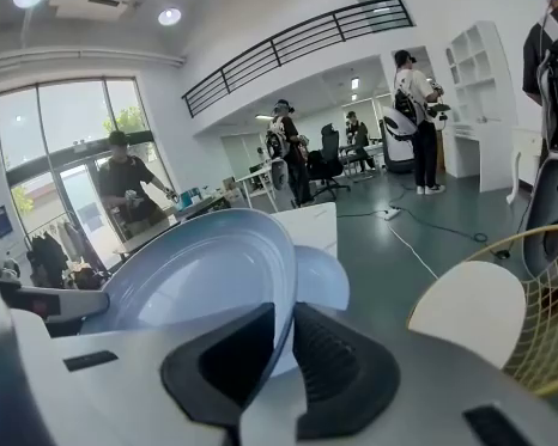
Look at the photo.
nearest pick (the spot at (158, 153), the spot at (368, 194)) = spot at (368, 194)
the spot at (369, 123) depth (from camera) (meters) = 6.50
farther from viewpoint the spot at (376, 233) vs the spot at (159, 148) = spot at (159, 148)
